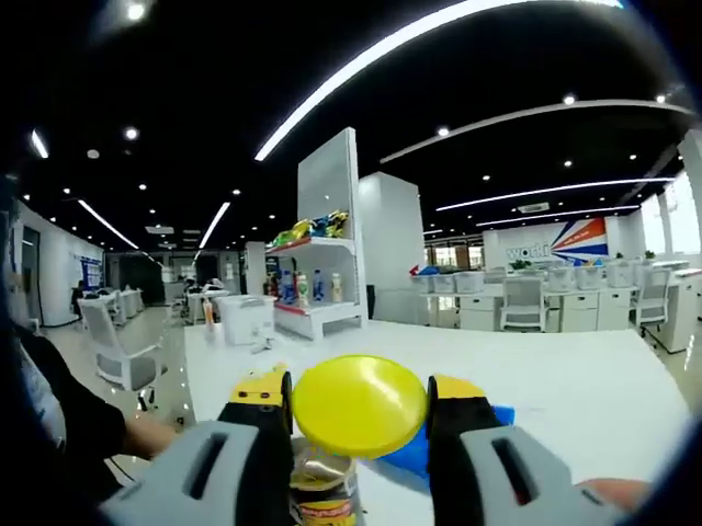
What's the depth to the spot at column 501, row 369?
23.2 inches.
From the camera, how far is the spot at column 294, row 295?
52.6 inches.
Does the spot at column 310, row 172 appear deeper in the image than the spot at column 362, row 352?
Yes.
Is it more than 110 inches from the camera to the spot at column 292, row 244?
No.
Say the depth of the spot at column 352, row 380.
3.6 inches.
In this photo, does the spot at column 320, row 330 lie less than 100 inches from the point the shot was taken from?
Yes.
